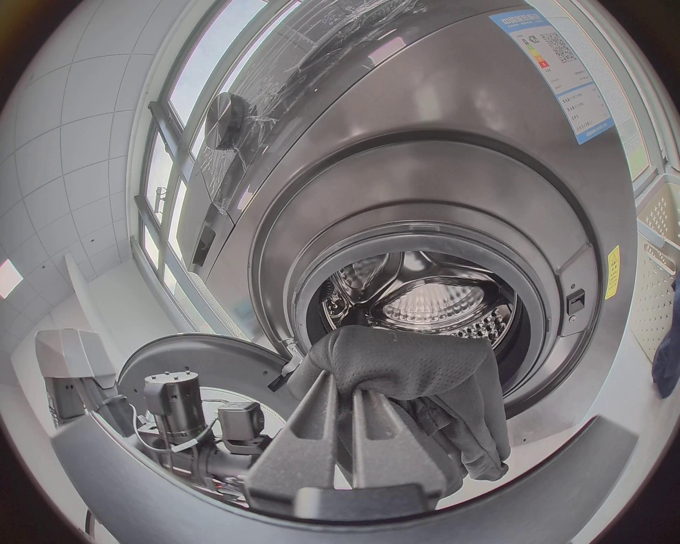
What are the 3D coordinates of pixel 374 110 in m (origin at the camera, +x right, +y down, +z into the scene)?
(0.023, -0.110, 0.099)

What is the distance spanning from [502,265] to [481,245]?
2.5cm

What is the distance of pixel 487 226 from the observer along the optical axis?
114 millimetres

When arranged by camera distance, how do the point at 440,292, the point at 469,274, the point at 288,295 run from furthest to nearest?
1. the point at 440,292
2. the point at 469,274
3. the point at 288,295

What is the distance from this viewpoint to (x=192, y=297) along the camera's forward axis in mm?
2072

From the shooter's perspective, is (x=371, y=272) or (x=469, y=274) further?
(x=371, y=272)

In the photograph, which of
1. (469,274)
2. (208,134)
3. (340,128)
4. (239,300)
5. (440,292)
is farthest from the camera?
(440,292)

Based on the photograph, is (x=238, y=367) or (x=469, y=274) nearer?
(x=238, y=367)

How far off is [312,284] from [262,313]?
135 mm

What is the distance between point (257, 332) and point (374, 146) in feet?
1.115

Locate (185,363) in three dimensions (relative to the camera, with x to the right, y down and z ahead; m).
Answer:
(-0.241, 0.143, 0.215)

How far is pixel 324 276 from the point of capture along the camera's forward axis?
19.0 centimetres

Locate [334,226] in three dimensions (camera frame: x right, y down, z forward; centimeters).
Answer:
(-0.5, -4.1, 16.6)

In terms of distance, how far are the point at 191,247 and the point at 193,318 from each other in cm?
284.5

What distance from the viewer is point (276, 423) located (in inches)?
9.92

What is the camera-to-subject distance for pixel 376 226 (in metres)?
0.149

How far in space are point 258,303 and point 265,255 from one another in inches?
3.84

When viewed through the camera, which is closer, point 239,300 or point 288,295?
point 288,295

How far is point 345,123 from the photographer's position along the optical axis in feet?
0.362

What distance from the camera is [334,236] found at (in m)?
0.170

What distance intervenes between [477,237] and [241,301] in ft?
1.070

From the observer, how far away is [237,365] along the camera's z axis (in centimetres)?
24.6

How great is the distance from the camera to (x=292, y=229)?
7.21 inches
